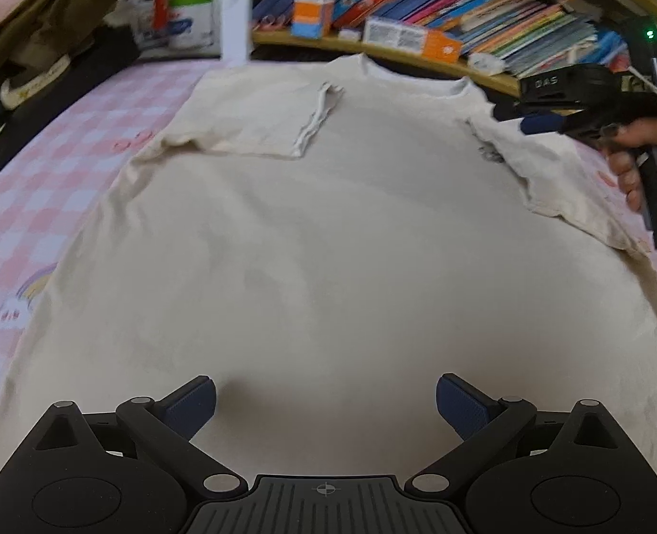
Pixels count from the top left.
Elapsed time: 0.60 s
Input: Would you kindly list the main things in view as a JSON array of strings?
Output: ["cream shirt", "pink and white checked cloth", "row of books", "shelf", "orange and white boxes", "black gripper jaws", "hand holding a black device"]
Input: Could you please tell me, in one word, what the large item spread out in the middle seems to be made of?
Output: Fabric
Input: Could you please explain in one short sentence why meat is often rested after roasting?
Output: Resting lets the juices settle back into the meat, so it stays moist when carved.
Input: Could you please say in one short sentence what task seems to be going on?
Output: Someone seems to be using hand-held grippers to fold a shirt.
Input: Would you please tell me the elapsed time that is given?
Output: 0.60 s
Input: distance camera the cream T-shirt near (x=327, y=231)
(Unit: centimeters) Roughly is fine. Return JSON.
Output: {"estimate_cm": 24}
